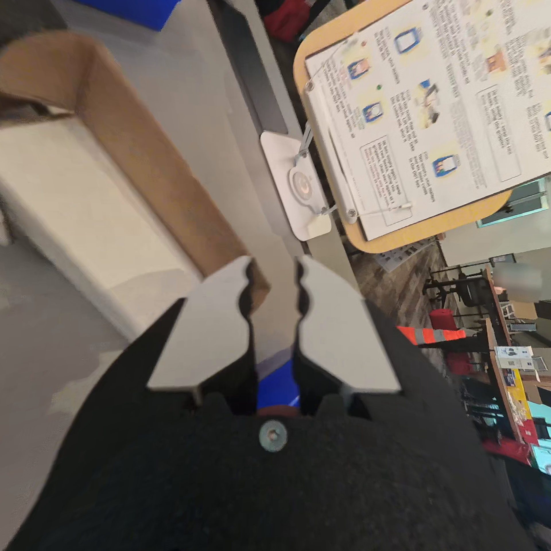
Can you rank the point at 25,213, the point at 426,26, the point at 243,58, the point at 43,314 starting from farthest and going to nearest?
the point at 243,58
the point at 426,26
the point at 43,314
the point at 25,213

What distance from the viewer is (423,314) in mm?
3572

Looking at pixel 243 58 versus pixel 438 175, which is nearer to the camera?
pixel 438 175

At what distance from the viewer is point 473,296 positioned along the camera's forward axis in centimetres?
380.0

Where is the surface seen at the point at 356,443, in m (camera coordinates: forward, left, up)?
(0.048, -0.017, -0.035)

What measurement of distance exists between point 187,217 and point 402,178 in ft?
1.10

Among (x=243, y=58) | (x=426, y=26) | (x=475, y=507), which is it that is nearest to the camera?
(x=475, y=507)

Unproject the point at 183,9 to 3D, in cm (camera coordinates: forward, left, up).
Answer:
(37.0, 14.8, 42.5)

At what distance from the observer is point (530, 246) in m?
4.89

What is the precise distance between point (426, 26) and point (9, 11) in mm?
440

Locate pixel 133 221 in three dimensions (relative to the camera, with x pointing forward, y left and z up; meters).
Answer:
(0.146, 0.090, 0.034)

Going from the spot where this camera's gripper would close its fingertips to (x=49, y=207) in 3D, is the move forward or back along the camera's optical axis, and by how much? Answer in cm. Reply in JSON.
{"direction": "back", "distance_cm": 2.2}

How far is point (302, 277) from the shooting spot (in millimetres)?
106

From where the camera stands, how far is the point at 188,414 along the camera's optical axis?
6.2 centimetres

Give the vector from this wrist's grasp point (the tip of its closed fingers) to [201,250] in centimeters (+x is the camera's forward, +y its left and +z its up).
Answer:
(2.0, 5.2, 0.8)

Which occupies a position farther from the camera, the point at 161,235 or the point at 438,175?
the point at 438,175

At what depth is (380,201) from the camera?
1.177 feet

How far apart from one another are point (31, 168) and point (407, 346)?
190 millimetres

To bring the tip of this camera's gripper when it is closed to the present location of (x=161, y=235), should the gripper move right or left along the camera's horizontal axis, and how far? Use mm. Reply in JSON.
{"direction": "left", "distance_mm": 76}

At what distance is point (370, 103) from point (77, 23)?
366mm

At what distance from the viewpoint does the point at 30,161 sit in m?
0.12

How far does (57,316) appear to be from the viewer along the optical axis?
0.19m

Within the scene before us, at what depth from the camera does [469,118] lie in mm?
322

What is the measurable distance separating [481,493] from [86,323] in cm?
26.4

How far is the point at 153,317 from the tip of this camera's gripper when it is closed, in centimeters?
8.4

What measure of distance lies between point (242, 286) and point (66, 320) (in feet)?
0.64

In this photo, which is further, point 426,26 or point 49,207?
point 426,26
